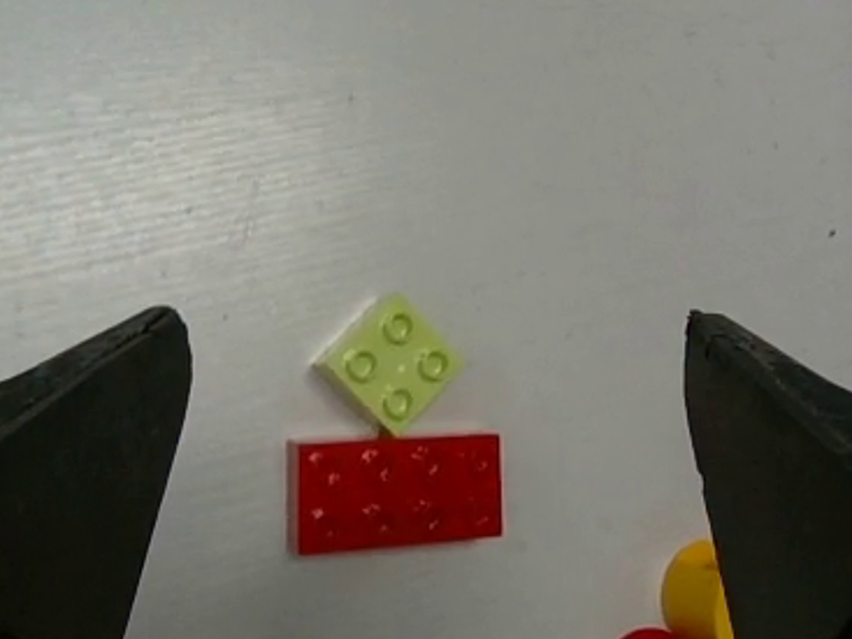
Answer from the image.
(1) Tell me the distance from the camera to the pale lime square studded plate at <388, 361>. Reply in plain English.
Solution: It's roughly 27.6 cm from the lens.
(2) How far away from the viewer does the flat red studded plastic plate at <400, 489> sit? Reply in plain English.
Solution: Roughly 27.1 cm from the viewpoint.
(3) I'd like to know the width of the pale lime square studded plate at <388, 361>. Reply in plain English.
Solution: Looks like 3.4 cm.
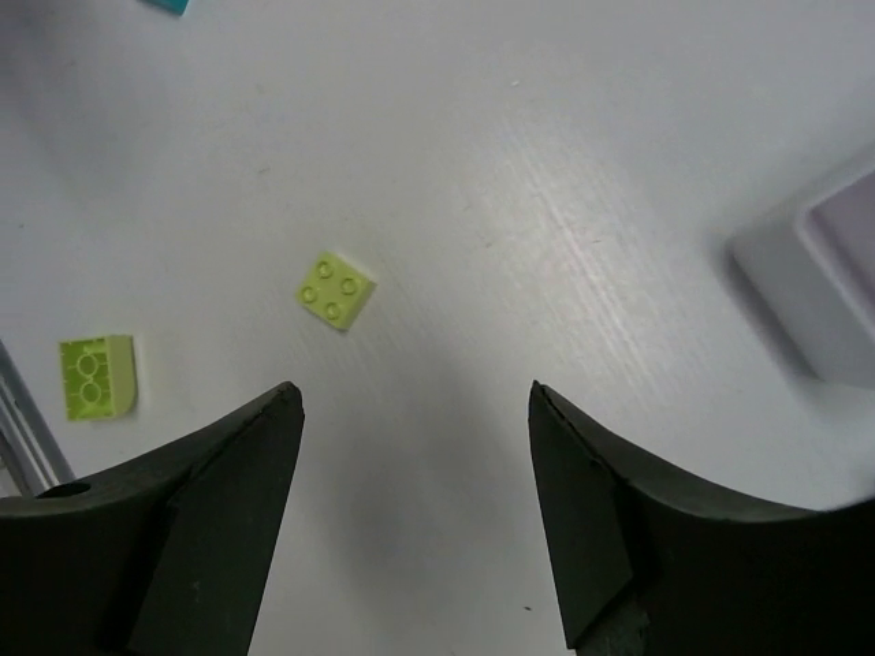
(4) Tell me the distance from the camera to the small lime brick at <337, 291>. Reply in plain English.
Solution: It's roughly 28.9 cm from the lens.
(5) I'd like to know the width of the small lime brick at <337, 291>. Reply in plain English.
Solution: Looks like 3.5 cm.
